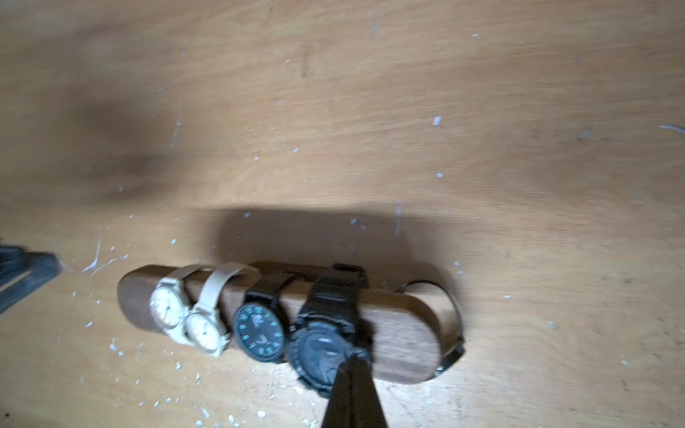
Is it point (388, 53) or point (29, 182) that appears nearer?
point (388, 53)

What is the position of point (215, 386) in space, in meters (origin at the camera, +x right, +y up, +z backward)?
(-0.135, -0.172, -0.289)

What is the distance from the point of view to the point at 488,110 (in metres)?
0.23

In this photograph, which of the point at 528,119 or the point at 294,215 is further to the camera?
the point at 294,215

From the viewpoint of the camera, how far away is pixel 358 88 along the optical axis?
26.4 cm

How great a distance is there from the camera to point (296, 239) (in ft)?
0.89

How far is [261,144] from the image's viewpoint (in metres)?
0.29

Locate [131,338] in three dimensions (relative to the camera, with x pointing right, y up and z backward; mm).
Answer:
(-253, -140, -328)

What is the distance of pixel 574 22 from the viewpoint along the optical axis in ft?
0.70

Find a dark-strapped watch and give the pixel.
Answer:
[451,349]

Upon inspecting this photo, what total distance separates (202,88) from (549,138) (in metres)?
0.35

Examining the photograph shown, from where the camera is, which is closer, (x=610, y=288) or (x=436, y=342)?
(x=436, y=342)

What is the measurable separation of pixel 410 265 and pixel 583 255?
0.417 feet

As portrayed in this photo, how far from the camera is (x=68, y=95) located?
15.37 inches

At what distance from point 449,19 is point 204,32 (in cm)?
27.3

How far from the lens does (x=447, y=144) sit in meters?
0.24

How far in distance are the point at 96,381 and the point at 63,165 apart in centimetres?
27.3

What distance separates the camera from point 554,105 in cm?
21.5
